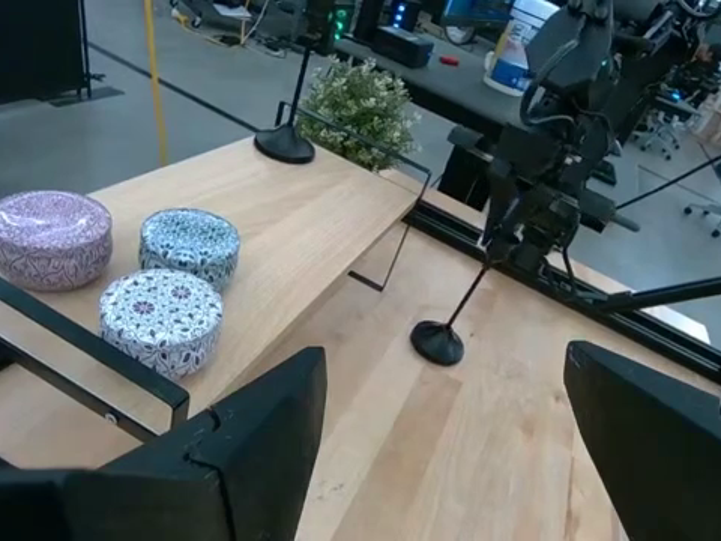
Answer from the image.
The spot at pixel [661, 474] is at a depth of 70 mm.
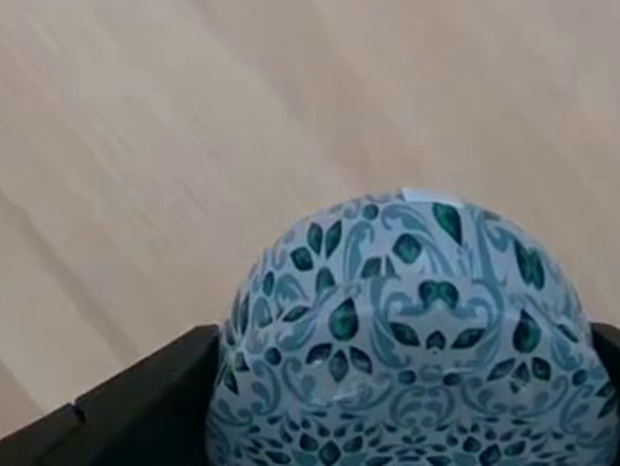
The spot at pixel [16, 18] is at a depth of 181 mm.
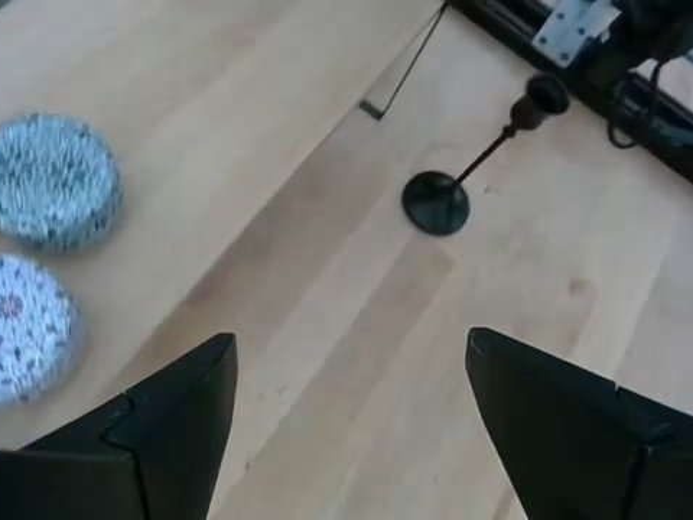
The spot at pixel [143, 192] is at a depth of 244 mm.
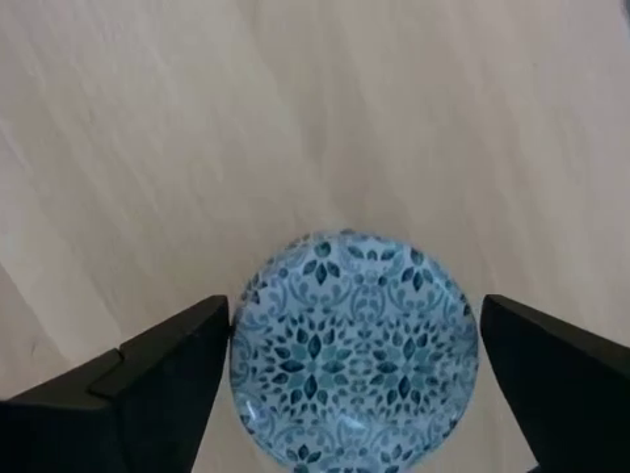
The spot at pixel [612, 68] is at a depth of 142 mm.
